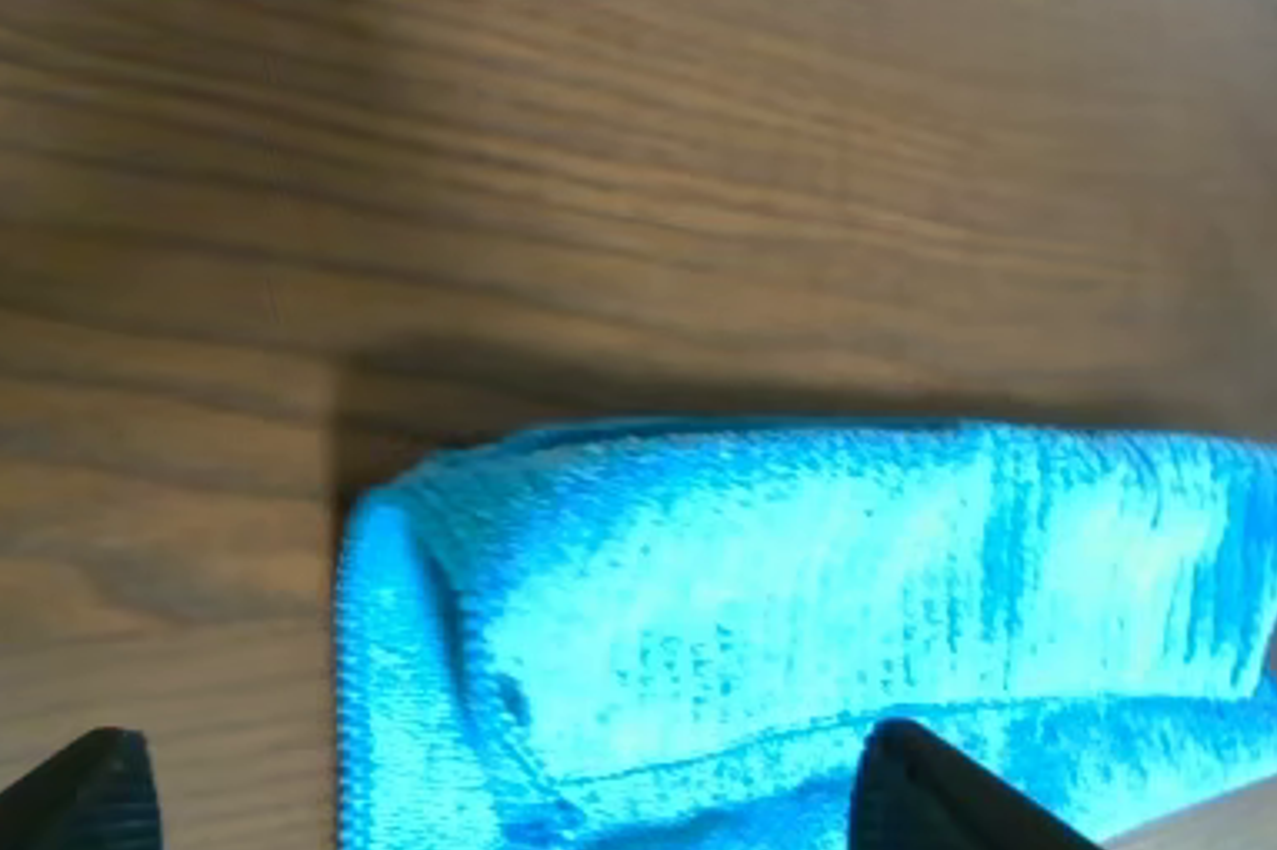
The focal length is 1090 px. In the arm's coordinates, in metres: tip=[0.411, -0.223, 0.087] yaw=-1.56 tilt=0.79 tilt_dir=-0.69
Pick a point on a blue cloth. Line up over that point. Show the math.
Blue cloth: at (658, 595)
Spot straight below the gripper: (156, 658)
Gap right in the image ≈ 0.083 m
Gap up in the image ≈ 0.009 m
Image right, in the arm's axes = (cos(yaw), sin(yaw)) = (cos(-1.56), sin(-1.56)) = (0.011, -1.000)
Image up, in the arm's axes = (-sin(yaw), cos(yaw)) = (1.000, 0.011)
Move = gap right × image right + gap up × image up = 0.083 × (0.011, -1.000) + 0.009 × (1.000, 0.011) = (0.010, -0.083) m
Goal = tip + move = (0.411, -0.223) + (0.010, -0.083) = (0.421, -0.306) m
Length of the move = √(0.010² + (-0.083)²) = 0.084 m
Already lined up (within 0.02 m)? 0.084 ≥ 0.02, so no
